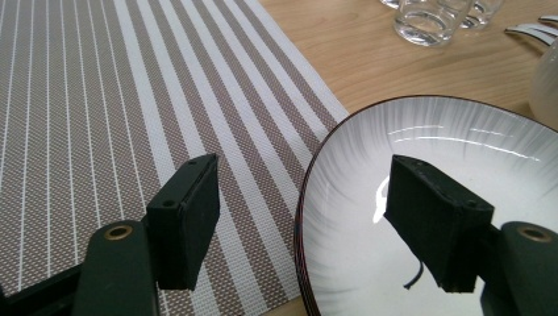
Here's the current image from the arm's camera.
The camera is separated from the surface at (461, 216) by 2.7 inches.
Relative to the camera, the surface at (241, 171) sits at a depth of 7.5 inches.
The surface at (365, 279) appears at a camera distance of 5.4 inches.
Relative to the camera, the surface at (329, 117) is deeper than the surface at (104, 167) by 1.6 inches.
